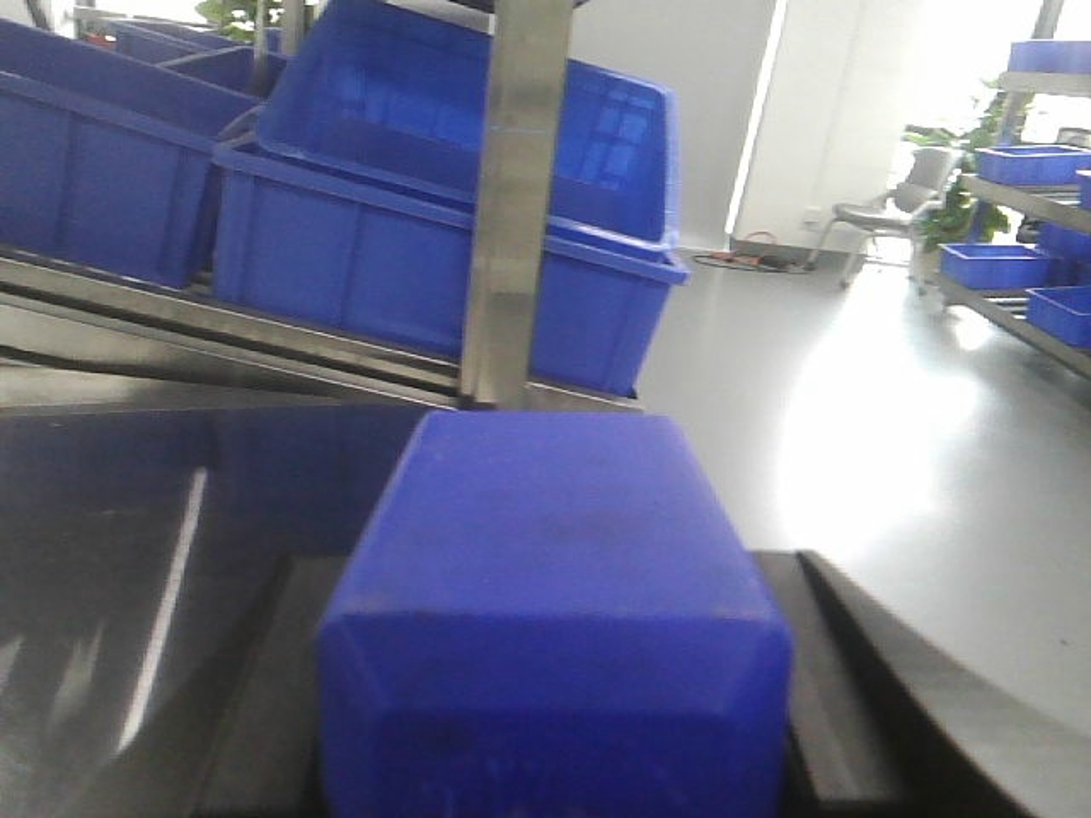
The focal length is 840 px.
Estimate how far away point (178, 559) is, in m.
0.53
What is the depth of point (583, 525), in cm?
8.8
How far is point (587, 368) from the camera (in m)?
0.90
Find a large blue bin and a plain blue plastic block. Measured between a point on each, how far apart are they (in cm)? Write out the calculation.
Large blue bin: at (328, 247), depth: about 83.4 cm
Plain blue plastic block: at (554, 638), depth: about 7.1 cm
Offset in the image plane: about 25.9 cm
Depth offset = 83.4 - 7.1 = 76.3 cm
Distance = sqrt(offset in the image plane^2 + depth offset^2) = sqrt(25.9^2 + 76.3^2) = 80.6 cm
